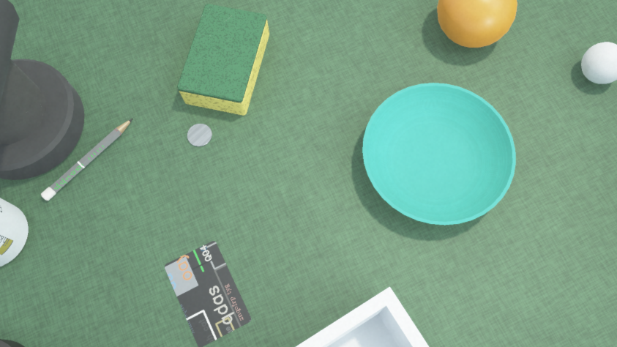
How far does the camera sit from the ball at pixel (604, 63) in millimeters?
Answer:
563 mm
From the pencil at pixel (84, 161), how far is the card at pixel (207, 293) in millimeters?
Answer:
186 mm
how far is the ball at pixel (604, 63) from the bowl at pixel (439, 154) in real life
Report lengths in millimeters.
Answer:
188 mm
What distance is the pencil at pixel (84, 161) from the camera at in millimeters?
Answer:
572 mm
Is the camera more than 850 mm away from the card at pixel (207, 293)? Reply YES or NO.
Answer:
NO
